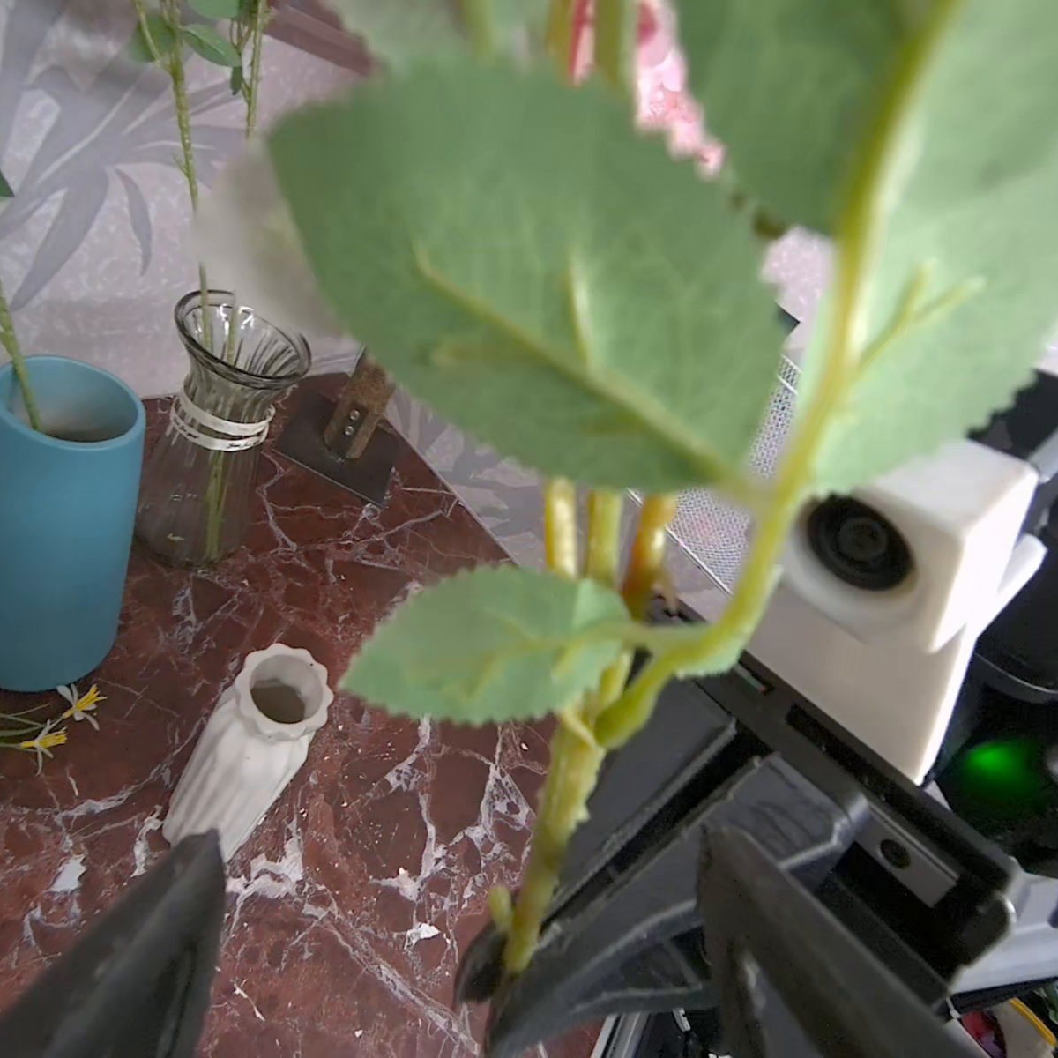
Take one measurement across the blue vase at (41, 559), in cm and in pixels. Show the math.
Real size ≈ 21.7 cm
Edges: (26, 692), (66, 359)
Size in pixels = √((66 - 26)² + (692 - 359)²) = 335 px
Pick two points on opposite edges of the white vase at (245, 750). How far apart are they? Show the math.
Real size ≈ 5.4 cm
Edges: (204, 728), (293, 776)
Size in pixels = √((293 - 204)² + (776 - 728)²) = 101 px
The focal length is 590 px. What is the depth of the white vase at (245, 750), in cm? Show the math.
Distance from the camera = focal length · real size / size in pixels = 590 · 5.4 / 101 = 31.5 cm
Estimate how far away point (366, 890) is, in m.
0.449
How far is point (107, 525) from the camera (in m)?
0.348
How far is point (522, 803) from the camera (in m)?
0.569
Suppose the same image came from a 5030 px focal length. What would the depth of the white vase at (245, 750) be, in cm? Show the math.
Distance from the camera = focal length · real size / size in pixels = 5030 · 5.4 / 101 = 268.9 cm
